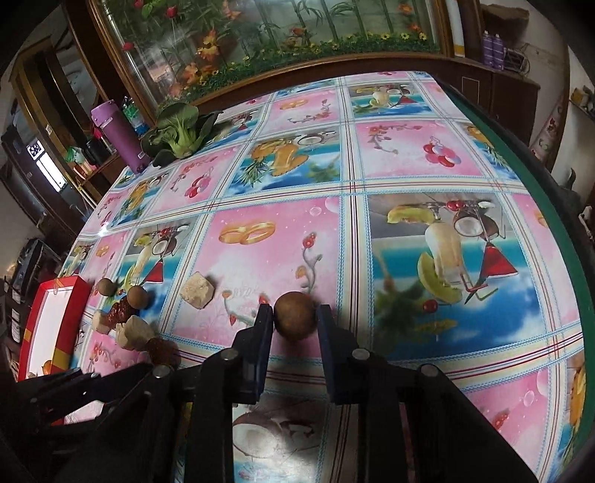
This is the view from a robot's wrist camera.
What distance separates point [421, 214] from the camera? Answer in cm.
Answer:
15.1 cm
What distance separates point [139, 343] from the camera? Answer in cm.
Answer:
13.6 cm
What distance separates point [170, 362] from the camera? Answer in cm.
Answer:
13.3 cm
What distance separates point [283, 74] from the camera? Answer in cm.
Answer:
87.4 cm
What distance separates point [427, 223] from the camera? Answer in cm.
Answer:
14.6 cm
What distance separates point [383, 350] from the camera? Answer in cm.
Answer:
10.8 cm
Guess how far point [191, 338] is from the lens. Answer in cm.
Answer:
14.5 cm
